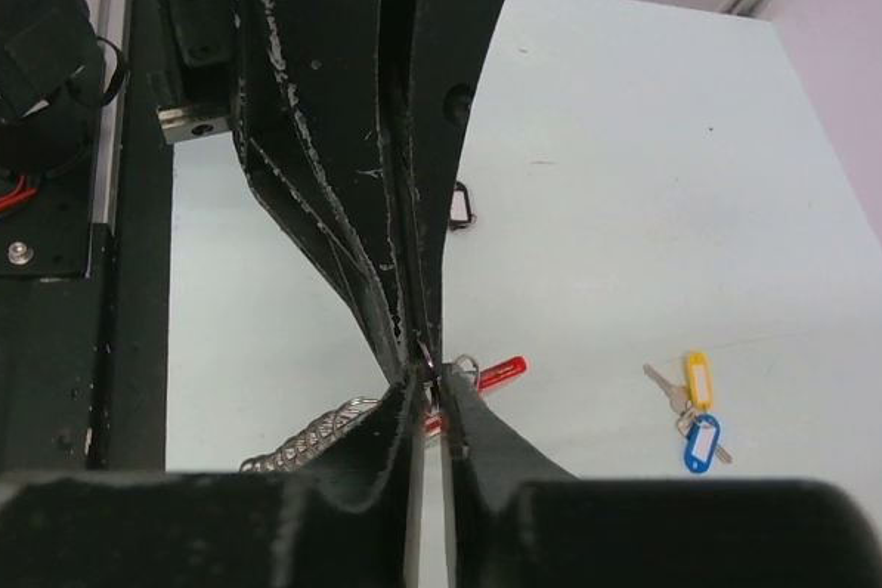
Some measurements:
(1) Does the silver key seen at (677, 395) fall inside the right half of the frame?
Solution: yes
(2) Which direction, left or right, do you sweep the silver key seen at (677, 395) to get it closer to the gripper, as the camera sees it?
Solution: left
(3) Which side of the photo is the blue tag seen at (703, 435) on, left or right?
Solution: right
